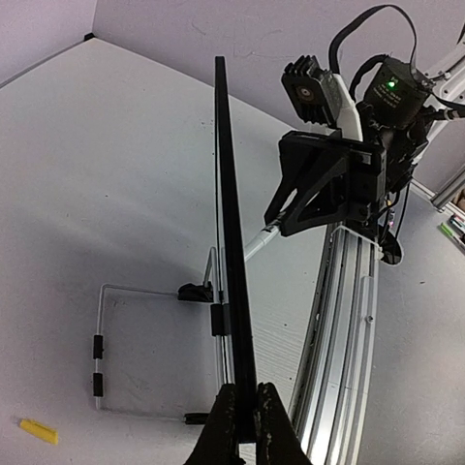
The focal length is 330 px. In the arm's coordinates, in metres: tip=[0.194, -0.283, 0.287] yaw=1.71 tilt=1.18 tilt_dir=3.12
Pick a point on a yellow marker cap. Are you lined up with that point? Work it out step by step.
Yellow marker cap: pixel (32, 426)
Spot straight below the gripper: (155, 436)
Error right in the image ≈ -0.134 m
Error up in the image ≈ -0.019 m (measured in the arm's xy plane; from this camera angle, the point appears above the landing spot)
Image right, in the arm's axes = (cos(yaw), sin(yaw)) = (cos(1.71), sin(1.71)) = (-0.139, 0.990)
Image up, in the arm's axes = (-sin(yaw), cos(yaw)) = (-0.990, -0.139)
Move = error right * image right + error up * image up = -0.134 * (-0.139, 0.990) + (-0.019) * (-0.990, -0.139) = (0.037, -0.130) m
Goal = tip + move = (0.194, -0.283) + (0.037, -0.130) = (0.231, -0.413) m
Length of the move = sqrt(0.037^2 + (-0.130)^2) = 0.135 m
Lined up (within 0.02 m)? 0.135 >= 0.02, so no
